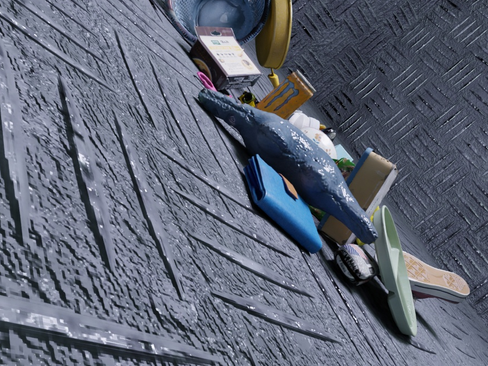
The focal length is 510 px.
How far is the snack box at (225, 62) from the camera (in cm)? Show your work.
Edges: (197, 26), (240, 88)
Actual size ≈ 15.2 cm
Apparent size = √((240 − 197)² + (88 − 26)²) = 75 px
Depth = focal length × actual size / apparent size = 510 × 15.2 / 75 = 103.4 cm
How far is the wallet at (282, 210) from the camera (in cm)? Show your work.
Edges: (243, 170), (321, 241)
Actual size ≈ 14.9 cm
Apparent size = √((321 − 243)² + (241 − 170)²) = 105 px
Depth = focal length × actual size / apparent size = 510 × 14.9 / 105 = 72.4 cm
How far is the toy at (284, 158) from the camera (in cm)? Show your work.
Edges: (208, 89), (376, 239)
Actual size ≈ 36.3 cm
Apparent size = √((376 − 208)² + (239 − 89)²) = 225 px
Depth = focal length × actual size / apparent size = 510 × 36.3 / 225 = 82.3 cm
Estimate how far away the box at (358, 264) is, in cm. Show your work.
Edges: (340, 246), (368, 281)
Actual size ≈ 7.4 cm
Apparent size = √((368 − 340)² + (281 − 246)²) = 45 px
Depth = focal length × actual size / apparent size = 510 × 7.4 / 45 = 83.9 cm
